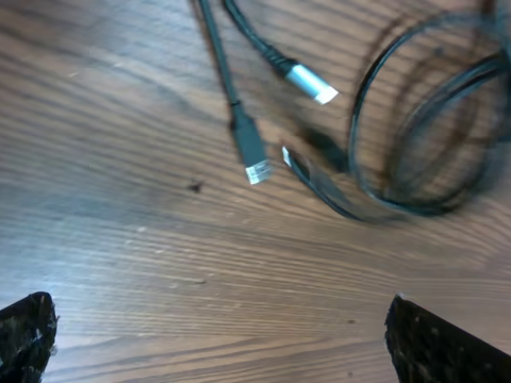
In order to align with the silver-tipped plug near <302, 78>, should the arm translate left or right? right
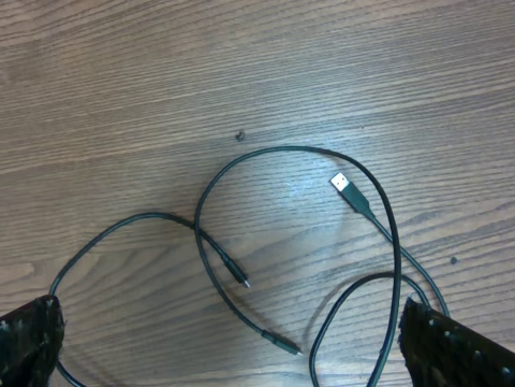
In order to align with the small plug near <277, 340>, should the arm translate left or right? right
